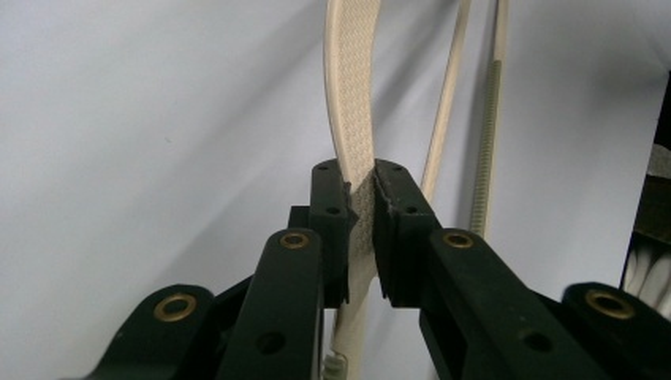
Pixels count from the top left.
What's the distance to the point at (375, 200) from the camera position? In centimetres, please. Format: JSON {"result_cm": 10.1}
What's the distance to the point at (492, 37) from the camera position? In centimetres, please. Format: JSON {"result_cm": 22.3}
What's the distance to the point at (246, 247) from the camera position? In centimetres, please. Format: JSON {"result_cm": 13.6}
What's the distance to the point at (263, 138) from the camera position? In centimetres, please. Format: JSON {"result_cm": 15.4}
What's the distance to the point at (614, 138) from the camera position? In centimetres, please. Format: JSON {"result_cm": 22.7}
